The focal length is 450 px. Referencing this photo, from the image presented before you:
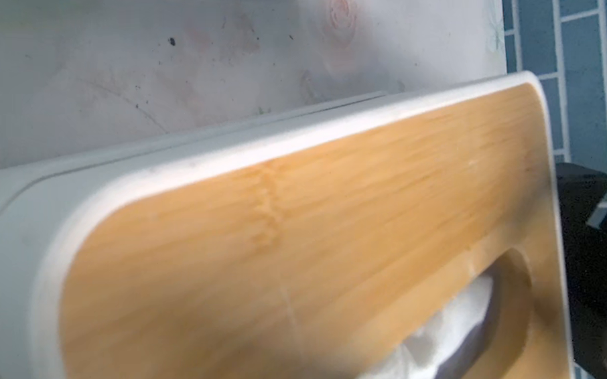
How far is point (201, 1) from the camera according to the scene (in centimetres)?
18.7

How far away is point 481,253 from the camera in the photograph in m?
0.166

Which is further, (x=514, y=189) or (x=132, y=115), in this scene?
(x=514, y=189)

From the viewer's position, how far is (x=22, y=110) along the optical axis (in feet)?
0.390

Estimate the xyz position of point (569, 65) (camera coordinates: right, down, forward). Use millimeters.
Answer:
(320, -151, 688)

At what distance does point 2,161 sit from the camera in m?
0.114

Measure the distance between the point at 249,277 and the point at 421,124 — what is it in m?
0.074

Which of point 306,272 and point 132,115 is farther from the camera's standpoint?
point 132,115

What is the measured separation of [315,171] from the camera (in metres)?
0.104

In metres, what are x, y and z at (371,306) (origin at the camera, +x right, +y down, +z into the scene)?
(0.014, 0.026, 0.119)

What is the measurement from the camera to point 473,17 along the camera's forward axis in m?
0.553

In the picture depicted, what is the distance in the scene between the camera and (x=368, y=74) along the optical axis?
1.070ft

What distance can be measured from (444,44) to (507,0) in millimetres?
309

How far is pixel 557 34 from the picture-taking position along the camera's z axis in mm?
690

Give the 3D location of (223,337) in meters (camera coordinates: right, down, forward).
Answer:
(-0.015, 0.025, 0.081)

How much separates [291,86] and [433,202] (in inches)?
4.83

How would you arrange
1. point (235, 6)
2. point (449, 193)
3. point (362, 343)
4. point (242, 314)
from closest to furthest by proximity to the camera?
point (242, 314) → point (362, 343) → point (449, 193) → point (235, 6)

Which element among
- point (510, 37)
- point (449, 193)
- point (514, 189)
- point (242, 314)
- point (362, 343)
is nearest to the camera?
point (242, 314)

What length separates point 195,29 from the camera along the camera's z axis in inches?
7.23

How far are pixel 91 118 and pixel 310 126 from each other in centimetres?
8.1

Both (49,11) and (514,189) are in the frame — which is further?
(514,189)

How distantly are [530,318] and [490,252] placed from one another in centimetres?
3.8

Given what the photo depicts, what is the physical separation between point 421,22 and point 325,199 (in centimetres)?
35.1
